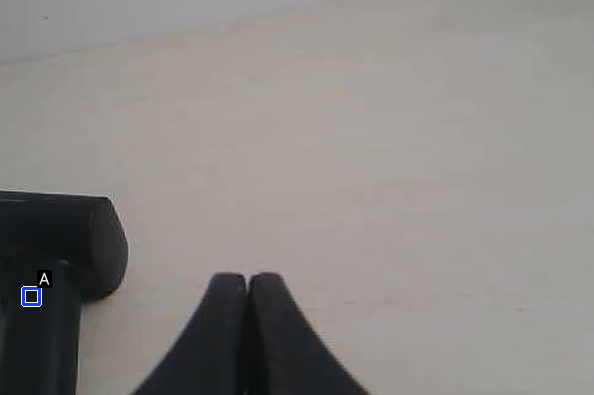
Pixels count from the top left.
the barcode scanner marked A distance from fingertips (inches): 9.3
